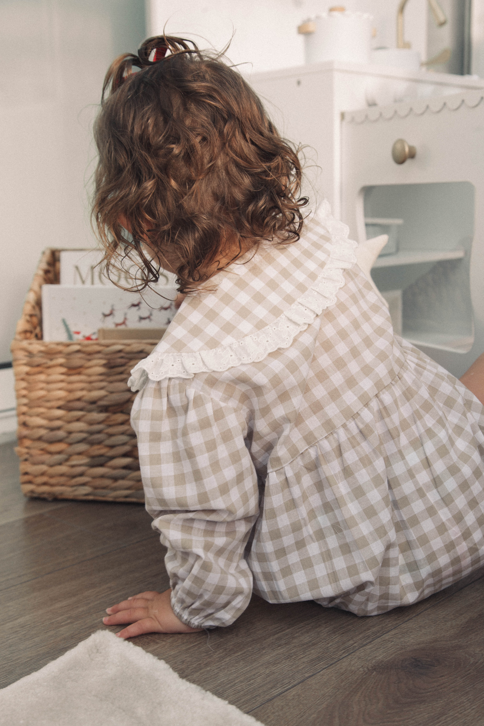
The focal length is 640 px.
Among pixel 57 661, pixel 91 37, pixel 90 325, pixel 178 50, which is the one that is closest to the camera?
pixel 57 661

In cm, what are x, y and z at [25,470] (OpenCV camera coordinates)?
(-35, 18, 104)

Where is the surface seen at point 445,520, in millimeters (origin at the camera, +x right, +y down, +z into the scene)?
(224, 173, 701)

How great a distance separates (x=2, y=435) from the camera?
4.44 feet

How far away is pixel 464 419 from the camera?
76cm

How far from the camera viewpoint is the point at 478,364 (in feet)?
2.99

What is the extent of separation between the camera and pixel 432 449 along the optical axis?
28.1 inches

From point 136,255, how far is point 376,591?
27.1 inches

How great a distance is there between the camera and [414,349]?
2.74 ft

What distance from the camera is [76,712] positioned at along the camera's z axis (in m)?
0.56

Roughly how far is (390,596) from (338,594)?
0.19 feet

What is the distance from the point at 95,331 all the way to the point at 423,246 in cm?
62

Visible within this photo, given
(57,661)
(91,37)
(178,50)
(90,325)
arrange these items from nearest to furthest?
(57,661)
(178,50)
(90,325)
(91,37)

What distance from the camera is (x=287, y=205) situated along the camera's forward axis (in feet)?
2.33

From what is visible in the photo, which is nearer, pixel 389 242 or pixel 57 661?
pixel 57 661

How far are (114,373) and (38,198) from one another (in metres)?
0.61

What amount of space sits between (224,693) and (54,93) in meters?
1.26

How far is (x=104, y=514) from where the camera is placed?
3.25ft

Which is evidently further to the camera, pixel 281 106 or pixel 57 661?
pixel 281 106

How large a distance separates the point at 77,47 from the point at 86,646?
1.25 m

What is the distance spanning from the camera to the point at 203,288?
0.68m

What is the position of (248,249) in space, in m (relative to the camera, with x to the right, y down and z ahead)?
(0.01, -0.13, 0.70)

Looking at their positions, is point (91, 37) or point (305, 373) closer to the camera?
point (305, 373)
